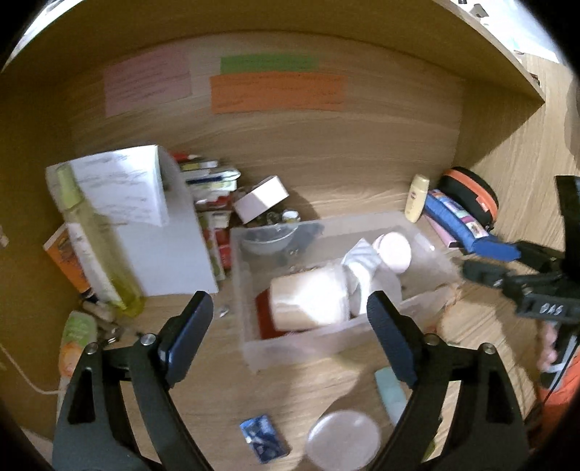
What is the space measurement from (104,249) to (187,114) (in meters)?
0.215

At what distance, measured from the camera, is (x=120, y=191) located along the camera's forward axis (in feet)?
0.501

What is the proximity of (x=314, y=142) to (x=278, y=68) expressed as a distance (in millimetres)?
137

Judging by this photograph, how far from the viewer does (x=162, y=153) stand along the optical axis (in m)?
0.146

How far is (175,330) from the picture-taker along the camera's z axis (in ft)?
0.244

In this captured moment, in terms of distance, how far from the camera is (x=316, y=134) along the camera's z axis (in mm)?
333

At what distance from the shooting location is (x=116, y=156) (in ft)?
0.435

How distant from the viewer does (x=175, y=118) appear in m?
0.263

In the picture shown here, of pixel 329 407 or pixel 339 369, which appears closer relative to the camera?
pixel 329 407

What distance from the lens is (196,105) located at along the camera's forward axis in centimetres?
26.2

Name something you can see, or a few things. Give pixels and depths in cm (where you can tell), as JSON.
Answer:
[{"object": "white lid", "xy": [344, 438]}, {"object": "clear plastic bin", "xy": [250, 348]}, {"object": "cream roll", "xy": [308, 303], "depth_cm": 18.1}, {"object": "white cloth pouch", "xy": [359, 265], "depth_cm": 22.8}, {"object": "pink-white round jar", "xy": [395, 250], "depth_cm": 28.6}, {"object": "yellow-green bottle", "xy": [98, 246], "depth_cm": 18.3}]

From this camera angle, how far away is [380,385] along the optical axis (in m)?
0.175

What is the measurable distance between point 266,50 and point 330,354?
403mm

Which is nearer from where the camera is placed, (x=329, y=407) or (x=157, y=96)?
(x=329, y=407)

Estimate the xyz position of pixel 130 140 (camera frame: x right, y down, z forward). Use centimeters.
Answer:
(-24.6, -14.8, 25.5)

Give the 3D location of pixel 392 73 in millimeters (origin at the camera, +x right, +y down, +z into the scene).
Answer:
(178, -284, 284)

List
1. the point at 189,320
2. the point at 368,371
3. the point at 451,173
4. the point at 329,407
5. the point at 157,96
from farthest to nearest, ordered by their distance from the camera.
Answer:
1. the point at 451,173
2. the point at 157,96
3. the point at 368,371
4. the point at 329,407
5. the point at 189,320

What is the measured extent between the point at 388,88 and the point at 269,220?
1.015 feet
